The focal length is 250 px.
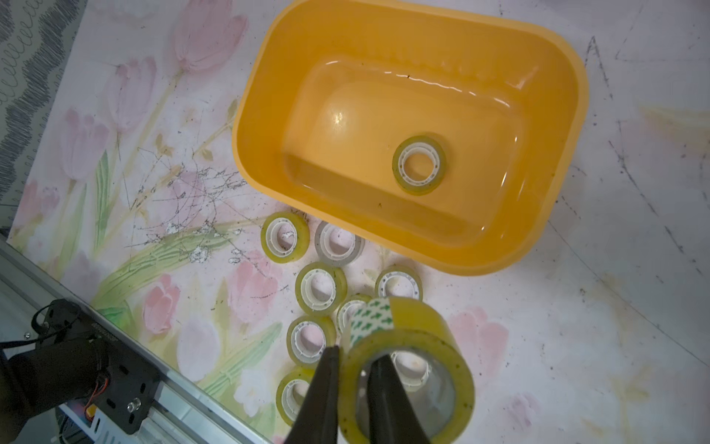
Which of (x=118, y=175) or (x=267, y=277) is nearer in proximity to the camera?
(x=267, y=277)

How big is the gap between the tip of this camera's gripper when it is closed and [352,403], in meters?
0.016

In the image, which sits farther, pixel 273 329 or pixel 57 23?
pixel 57 23

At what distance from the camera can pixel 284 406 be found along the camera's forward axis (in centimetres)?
23.5

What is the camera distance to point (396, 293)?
0.776ft

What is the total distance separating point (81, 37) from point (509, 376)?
0.701 metres

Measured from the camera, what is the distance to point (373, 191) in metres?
0.249

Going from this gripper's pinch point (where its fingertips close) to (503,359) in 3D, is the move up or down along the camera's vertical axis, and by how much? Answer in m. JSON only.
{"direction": "down", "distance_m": 0.060}

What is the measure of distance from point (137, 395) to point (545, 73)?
488 millimetres

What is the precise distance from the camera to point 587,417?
19.3 cm

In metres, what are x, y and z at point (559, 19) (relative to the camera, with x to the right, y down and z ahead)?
(0.189, -0.168, 0.225)

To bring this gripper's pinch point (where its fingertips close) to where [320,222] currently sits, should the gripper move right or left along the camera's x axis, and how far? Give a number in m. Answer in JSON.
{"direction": "left", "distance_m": 0.032}

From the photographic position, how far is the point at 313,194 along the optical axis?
261 millimetres

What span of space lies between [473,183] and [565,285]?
10.7 centimetres

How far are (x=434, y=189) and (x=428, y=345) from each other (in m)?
0.176

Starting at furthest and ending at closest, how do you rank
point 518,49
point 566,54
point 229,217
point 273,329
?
point 229,217 → point 273,329 → point 518,49 → point 566,54

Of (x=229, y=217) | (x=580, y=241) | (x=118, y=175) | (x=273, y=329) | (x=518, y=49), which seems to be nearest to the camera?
(x=518, y=49)

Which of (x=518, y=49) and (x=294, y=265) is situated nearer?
(x=518, y=49)

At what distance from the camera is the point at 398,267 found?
0.752 feet

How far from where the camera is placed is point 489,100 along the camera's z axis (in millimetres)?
230

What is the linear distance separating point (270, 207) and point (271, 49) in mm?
143

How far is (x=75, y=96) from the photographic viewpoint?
0.379 m

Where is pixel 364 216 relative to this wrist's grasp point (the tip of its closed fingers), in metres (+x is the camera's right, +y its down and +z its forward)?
(0.013, -0.053, 0.152)

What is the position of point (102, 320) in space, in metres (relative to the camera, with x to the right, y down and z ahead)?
(-0.321, 0.122, 0.321)

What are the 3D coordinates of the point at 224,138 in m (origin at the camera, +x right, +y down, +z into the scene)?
(-0.154, -0.091, 0.303)

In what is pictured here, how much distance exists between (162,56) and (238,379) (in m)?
0.401

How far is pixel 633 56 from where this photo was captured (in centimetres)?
20.8
